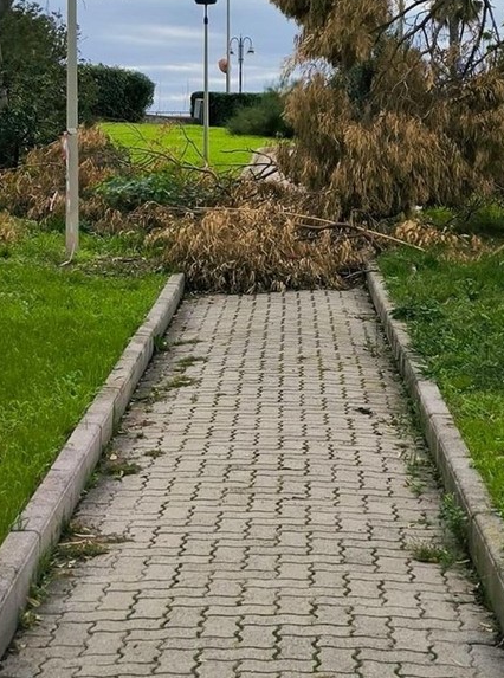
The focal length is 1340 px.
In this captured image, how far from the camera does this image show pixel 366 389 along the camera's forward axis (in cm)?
1035

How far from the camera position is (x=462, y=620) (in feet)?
18.7

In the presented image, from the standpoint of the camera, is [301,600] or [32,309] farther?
[32,309]

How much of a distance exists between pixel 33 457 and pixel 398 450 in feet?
7.99

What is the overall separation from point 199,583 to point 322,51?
13.5 metres

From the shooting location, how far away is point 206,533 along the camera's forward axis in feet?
22.3

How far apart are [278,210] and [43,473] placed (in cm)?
1000

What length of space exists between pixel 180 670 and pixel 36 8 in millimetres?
38490

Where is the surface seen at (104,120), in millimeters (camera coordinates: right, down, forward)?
(-3206, -4756, 28982)

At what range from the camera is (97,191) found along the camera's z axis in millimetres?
18835

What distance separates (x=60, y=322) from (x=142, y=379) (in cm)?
139

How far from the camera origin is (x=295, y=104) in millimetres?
18442

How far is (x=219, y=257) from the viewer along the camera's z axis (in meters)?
15.4

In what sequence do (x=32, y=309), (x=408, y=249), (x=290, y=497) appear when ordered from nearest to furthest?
(x=290, y=497) < (x=32, y=309) < (x=408, y=249)

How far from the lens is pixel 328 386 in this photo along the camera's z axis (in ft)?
34.3

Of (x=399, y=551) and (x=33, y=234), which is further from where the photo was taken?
(x=33, y=234)

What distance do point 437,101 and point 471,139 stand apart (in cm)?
70

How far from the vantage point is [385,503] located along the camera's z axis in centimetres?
738

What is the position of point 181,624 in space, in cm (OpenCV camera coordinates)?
(-29, 116, 556)

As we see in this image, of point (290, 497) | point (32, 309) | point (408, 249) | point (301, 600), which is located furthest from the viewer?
point (408, 249)

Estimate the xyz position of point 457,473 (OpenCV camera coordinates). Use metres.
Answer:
(1.09, 0.72, 7.17)

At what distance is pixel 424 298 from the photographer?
1302 cm

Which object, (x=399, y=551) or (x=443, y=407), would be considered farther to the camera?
(x=443, y=407)
